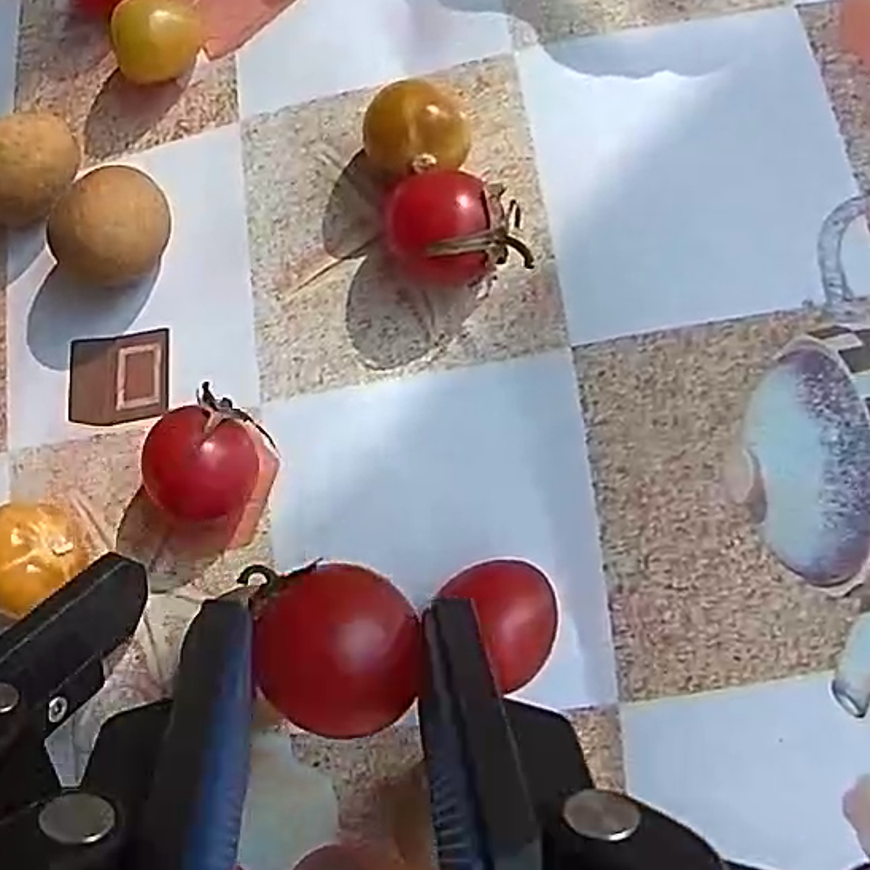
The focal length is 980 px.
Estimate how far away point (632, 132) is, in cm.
18.4
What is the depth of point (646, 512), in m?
0.168
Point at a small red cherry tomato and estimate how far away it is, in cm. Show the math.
Pixel: (199, 452)
Opposite edges: (157, 506), (247, 416)
Span in the image = √((247 − 157)² + (506 − 416)²) = 127 px
Real span ≈ 2.4 cm
Depth = focal length × real span ÷ span in the image = 980 × 2.4 ÷ 127 = 18.5 cm
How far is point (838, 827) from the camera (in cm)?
14.4
